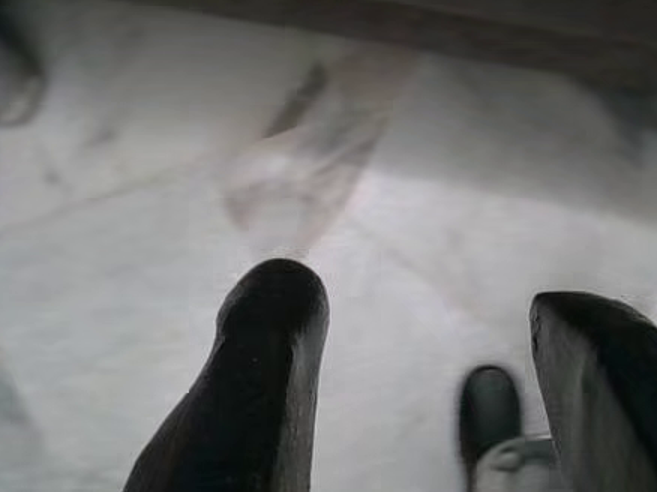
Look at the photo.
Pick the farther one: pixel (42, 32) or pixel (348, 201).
pixel (42, 32)
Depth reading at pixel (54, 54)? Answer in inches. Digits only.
30.8
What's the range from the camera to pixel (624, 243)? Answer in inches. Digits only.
24.9
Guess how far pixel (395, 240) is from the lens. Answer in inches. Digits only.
25.7
